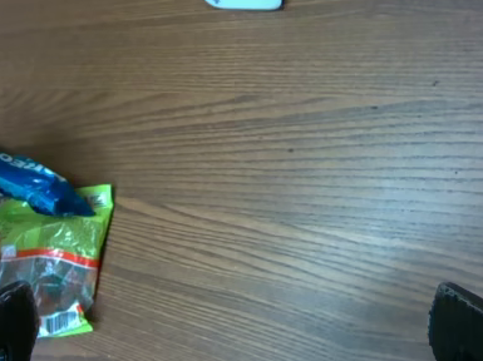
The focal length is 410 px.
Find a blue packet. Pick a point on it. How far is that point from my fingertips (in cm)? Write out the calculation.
Where the fingertips would meet: at (229, 304), depth ≈ 9.5 cm
Blue packet: at (26, 182), depth ≈ 40.8 cm
Forward = object depth − fingertip depth = 40.8 − 9.5 = 31.3 cm
Right of the fingertips ≈ -20.5 cm
Down from the fingertips ≈ -0.7 cm
Total distance = √(forward² + right² + down²) = √(31.3² + (-20.5)² + (-0.7)²) = 37.4 cm
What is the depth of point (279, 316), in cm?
35.7
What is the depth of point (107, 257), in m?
0.44
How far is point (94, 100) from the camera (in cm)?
49.1
